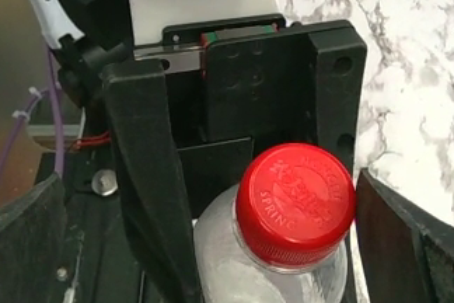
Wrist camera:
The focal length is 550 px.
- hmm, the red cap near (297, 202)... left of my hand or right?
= right
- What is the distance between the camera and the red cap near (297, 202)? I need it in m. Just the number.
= 0.142
